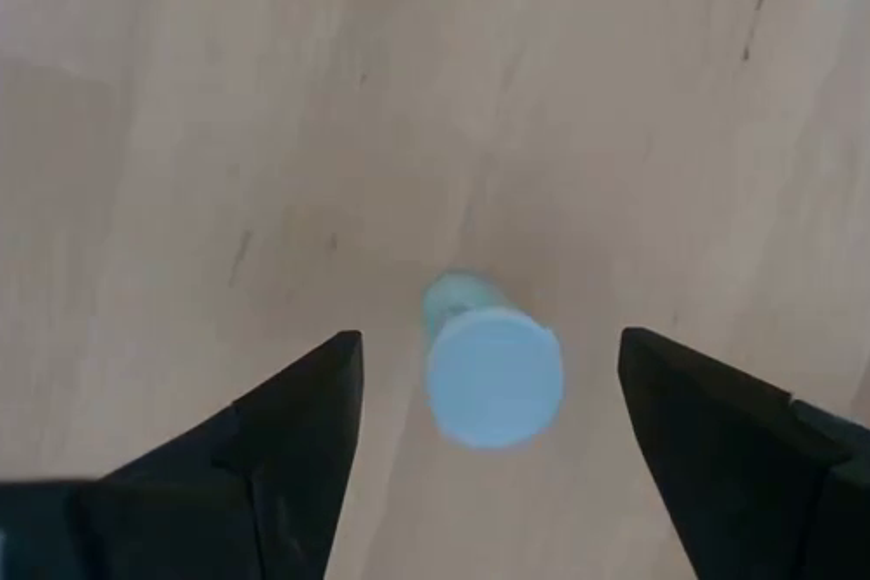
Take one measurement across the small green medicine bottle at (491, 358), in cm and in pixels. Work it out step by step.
Real size ≈ 2.5 cm
Endpoints: (423, 360), (561, 357)
Size in the image = √((561 - 423)² + (360 - 357)²) = 138 px
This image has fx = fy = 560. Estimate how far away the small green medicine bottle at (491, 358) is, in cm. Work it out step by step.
Distance = focal length × real size / size in the image = 560 × 2.5 / 138 = 10.1 cm
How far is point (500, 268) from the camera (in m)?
0.164
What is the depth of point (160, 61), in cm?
14.9
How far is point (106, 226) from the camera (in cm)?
15.4
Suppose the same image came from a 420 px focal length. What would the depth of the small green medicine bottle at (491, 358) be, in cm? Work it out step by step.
Distance = focal length × real size / size in the image = 420 × 2.5 / 138 = 7.6 cm
